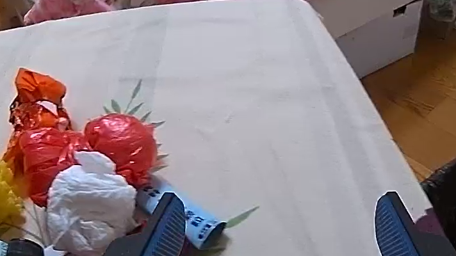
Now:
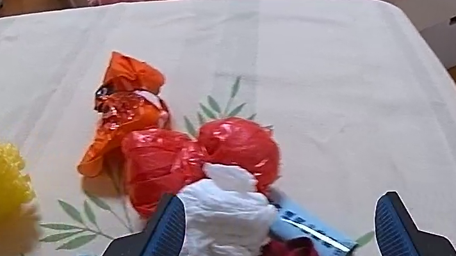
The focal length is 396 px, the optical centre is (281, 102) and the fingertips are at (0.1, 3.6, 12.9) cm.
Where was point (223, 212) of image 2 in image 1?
[83, 192]
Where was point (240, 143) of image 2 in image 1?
[116, 134]
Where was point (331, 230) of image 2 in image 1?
[203, 211]
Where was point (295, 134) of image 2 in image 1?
[182, 127]
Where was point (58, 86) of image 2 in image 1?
out of view
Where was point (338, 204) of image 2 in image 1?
[215, 188]
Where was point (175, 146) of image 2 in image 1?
[62, 141]
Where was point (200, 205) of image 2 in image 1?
[67, 187]
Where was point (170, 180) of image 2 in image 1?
[54, 170]
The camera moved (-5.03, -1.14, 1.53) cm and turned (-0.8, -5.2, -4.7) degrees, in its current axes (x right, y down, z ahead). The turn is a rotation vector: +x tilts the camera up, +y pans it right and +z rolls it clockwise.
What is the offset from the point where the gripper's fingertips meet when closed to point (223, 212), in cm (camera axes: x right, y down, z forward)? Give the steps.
Same point in image 1: (83, 192)
Lens distortion: too large to triangulate
Depth by eye ≈ 14.1 cm
Right of the camera ≈ -2.1 cm
Down from the camera ≈ 4.1 cm
Offset = (right, down, depth) − fingertips = (-2.1, 4.1, 14.1) − (0.1, 3.6, 12.9) = (-2.2, 0.5, 1.2) cm
Between the fingers? maybe
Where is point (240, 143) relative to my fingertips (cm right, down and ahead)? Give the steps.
Same point in image 1: (116, 134)
Lens distortion: too large to triangulate
Depth by eye ≈ 18.6 cm
Right of the camera = (x − centre x) × depth ÷ focal length = (240 − 281) × 18.6 ÷ 396 = -1.9 cm
Down from the camera = (y − centre y) × depth ÷ focal length = (143 − 102) × 18.6 ÷ 396 = 1.9 cm
Offset = (right, down, depth) − fingertips = (-1.9, 1.9, 18.6) − (0.1, 3.6, 12.9) = (-2.0, -1.7, 5.7) cm
Between the fingers? no
